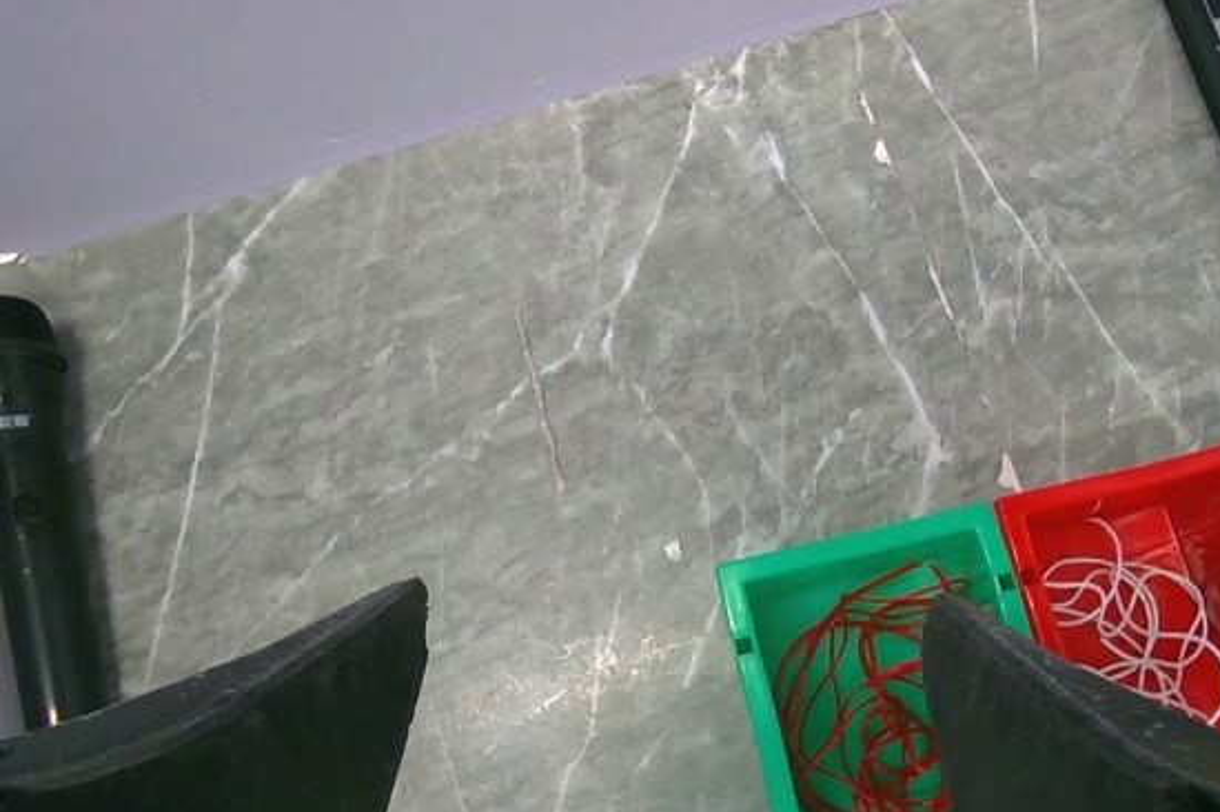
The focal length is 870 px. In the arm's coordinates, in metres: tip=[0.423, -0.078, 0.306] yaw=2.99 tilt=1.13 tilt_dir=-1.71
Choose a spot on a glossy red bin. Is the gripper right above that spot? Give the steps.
Glossy red bin: pixel (1205, 513)
Going straight down, the gripper lands at: (710, 684)
Error right in the image ≈ 0.236 m
Error up in the image ≈ 0.080 m
Image right, in the arm's axes = (cos(yaw), sin(yaw)) = (cos(2.99), sin(2.99)) = (-0.989, 0.151)
Image up, in the arm's axes = (-sin(yaw), cos(yaw)) = (-0.151, -0.989)
Move = error right × image right + error up × image up = 0.236 × (-0.989, 0.151) + 0.080 × (-0.151, -0.989) = (-0.245, -0.043) m
Goal = tip + move = (0.423, -0.078) + (-0.245, -0.043) = (0.178, -0.121) m
Length of the move = √((-0.245)² + (-0.043)²) = 0.249 m
Lined up (within 0.02 m)? 0.249 ≥ 0.02, so no
